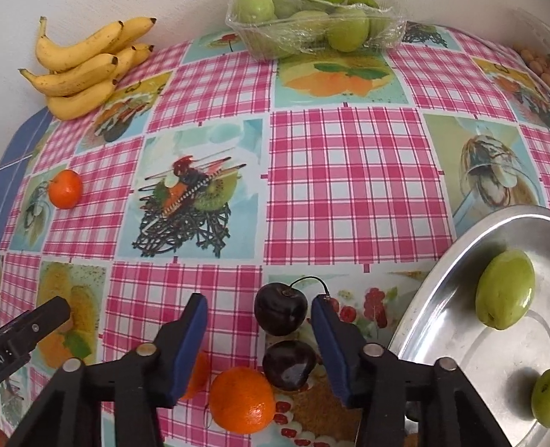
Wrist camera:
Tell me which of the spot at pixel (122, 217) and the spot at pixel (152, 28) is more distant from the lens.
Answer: The spot at pixel (152, 28).
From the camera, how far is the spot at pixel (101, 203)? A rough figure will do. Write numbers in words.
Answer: Twenty centimetres.
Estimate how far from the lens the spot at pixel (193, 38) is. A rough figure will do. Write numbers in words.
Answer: Thirty centimetres.
